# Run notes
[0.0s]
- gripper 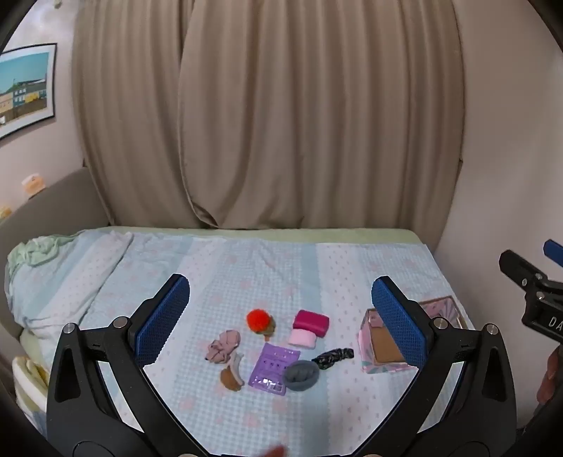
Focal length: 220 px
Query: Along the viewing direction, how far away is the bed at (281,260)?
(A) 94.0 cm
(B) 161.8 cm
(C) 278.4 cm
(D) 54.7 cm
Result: (A) 94.0 cm
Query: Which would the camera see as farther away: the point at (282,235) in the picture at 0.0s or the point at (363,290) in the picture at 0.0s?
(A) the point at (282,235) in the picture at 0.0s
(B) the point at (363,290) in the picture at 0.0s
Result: (A) the point at (282,235) in the picture at 0.0s
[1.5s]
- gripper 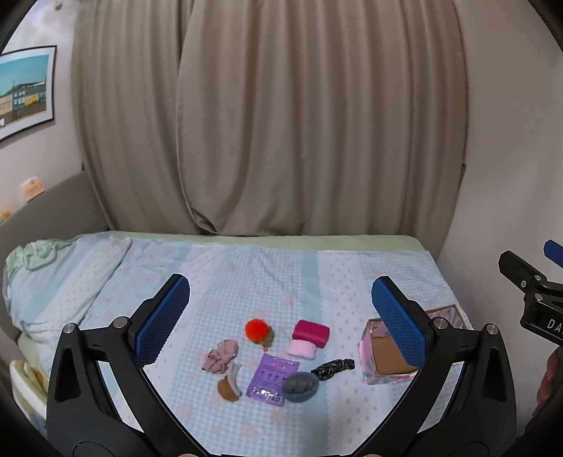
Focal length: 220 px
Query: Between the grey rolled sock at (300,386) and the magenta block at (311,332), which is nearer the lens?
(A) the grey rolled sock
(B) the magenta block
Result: (A) the grey rolled sock
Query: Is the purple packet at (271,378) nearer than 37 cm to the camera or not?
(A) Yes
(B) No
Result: (B) No
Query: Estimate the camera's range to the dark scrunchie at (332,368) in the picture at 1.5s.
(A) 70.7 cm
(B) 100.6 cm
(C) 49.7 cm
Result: (C) 49.7 cm
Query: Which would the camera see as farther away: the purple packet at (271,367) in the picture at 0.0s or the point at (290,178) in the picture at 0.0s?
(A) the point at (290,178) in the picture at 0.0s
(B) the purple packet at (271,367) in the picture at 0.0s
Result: (A) the point at (290,178) in the picture at 0.0s
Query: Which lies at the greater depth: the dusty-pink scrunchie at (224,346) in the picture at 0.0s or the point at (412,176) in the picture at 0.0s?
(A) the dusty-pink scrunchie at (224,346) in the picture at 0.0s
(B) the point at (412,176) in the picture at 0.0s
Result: (B) the point at (412,176) in the picture at 0.0s
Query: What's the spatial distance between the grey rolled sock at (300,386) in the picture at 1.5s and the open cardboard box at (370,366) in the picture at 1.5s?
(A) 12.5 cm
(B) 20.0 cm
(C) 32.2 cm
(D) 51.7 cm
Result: (B) 20.0 cm
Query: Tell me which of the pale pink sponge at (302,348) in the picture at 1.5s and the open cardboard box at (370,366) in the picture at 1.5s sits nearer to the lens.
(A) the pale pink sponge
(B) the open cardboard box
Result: (B) the open cardboard box
